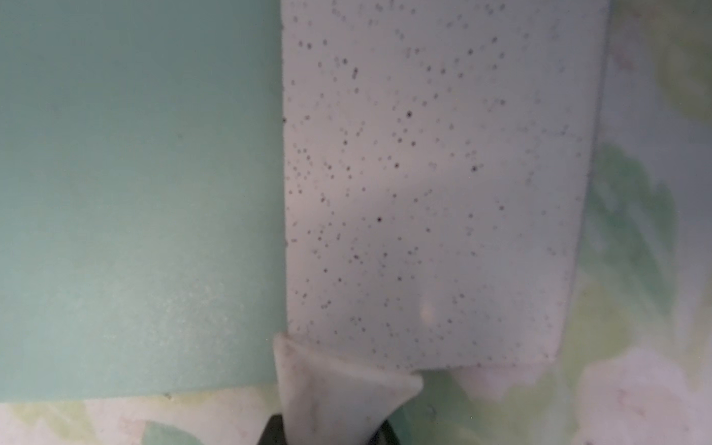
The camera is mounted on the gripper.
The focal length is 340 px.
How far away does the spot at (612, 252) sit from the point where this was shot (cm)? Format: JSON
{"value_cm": 9.2}

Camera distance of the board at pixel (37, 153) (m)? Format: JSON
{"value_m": 0.075}

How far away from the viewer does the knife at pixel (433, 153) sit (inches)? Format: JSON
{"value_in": 3.2}

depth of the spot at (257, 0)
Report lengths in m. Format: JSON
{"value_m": 0.073}

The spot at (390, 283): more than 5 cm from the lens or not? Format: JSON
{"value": true}

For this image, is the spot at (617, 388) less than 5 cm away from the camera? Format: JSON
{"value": false}

